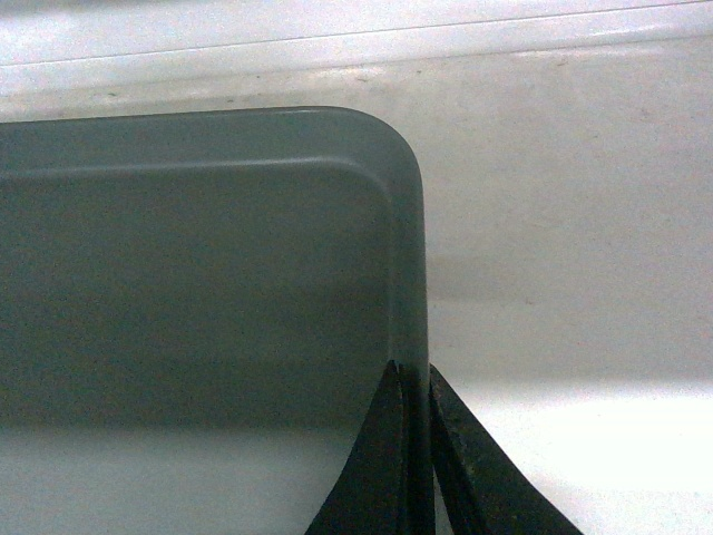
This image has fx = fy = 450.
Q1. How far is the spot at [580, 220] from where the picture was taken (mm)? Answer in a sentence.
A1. Looking through the camera, the spot at [580, 220] is about 206 mm away.

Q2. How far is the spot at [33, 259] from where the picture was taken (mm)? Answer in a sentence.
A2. Looking through the camera, the spot at [33, 259] is about 140 mm away.

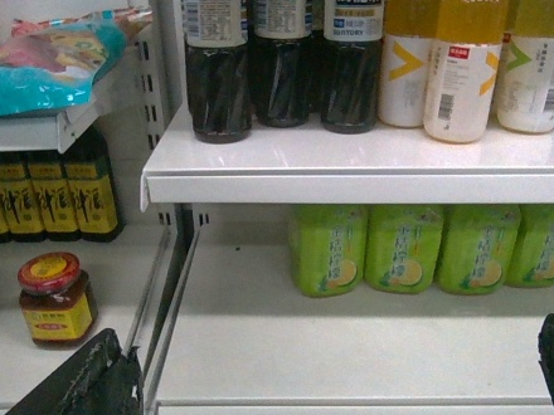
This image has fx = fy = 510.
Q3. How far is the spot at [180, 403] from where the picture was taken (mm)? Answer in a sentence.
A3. Looking through the camera, the spot at [180, 403] is about 581 mm away.

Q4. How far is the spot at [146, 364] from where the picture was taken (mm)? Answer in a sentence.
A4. Looking through the camera, the spot at [146, 364] is about 625 mm away.

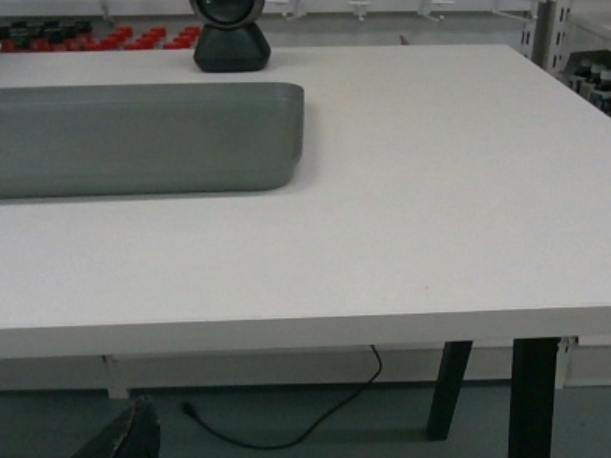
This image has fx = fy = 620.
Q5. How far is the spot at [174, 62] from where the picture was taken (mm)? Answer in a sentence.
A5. Looking through the camera, the spot at [174, 62] is about 900 mm away.

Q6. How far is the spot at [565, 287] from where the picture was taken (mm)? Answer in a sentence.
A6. Looking through the camera, the spot at [565, 287] is about 343 mm away.

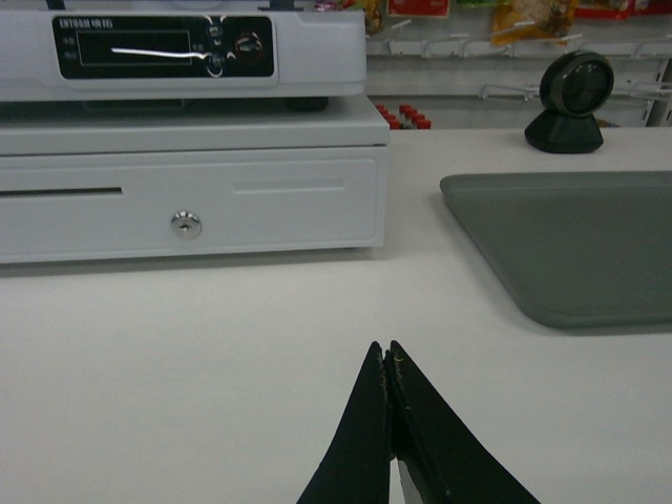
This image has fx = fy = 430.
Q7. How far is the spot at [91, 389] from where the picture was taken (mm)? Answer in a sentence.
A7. Looking through the camera, the spot at [91, 389] is about 234 mm away.

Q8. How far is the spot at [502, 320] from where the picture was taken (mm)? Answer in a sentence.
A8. Looking through the camera, the spot at [502, 320] is about 286 mm away.

